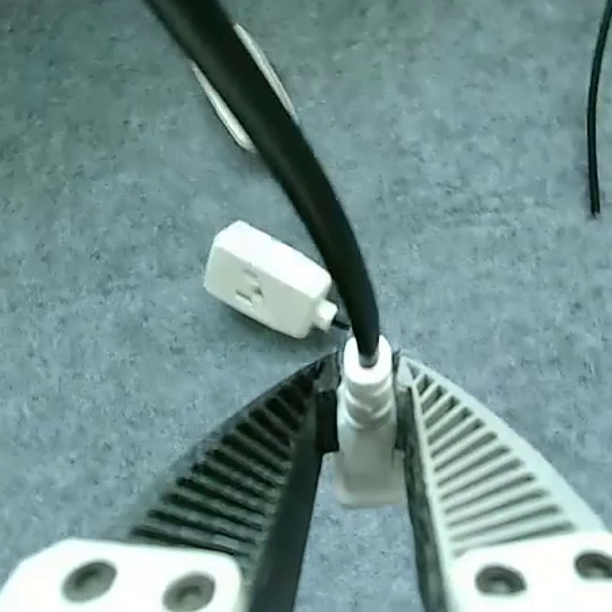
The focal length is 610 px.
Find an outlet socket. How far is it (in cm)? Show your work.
Pixel: (264, 280)
Endpoints: (210, 249), (326, 312)
Size in pixels = √((326 - 210)² + (312 - 249)²) = 132 px
Physical size ≈ 5.4 cm
Depth = focal length × physical size / size in pixels = 610 × 5.4 / 132 = 25.0 cm
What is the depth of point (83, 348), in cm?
29.9
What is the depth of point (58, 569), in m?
0.07
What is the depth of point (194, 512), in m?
0.09
